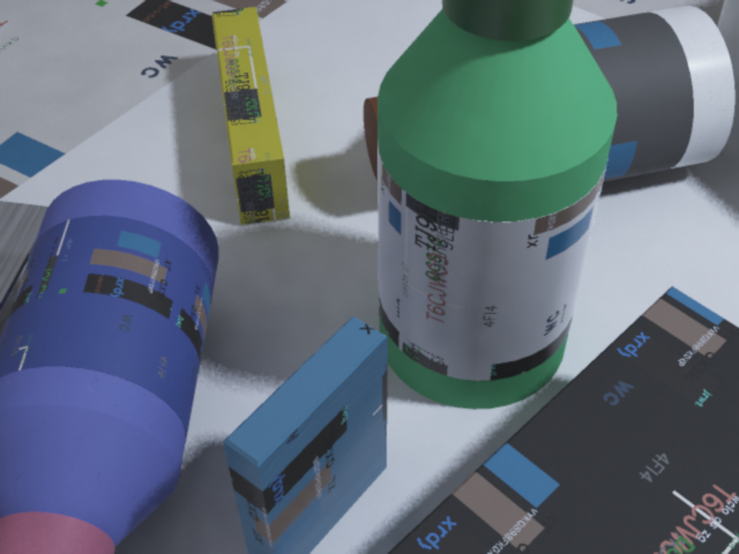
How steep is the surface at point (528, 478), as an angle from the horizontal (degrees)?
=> 0°
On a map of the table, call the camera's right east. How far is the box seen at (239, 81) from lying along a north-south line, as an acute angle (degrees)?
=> 9°
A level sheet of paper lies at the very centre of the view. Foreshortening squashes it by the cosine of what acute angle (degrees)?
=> 42°
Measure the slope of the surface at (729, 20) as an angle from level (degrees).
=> 89°
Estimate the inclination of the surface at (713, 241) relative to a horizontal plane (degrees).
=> 0°
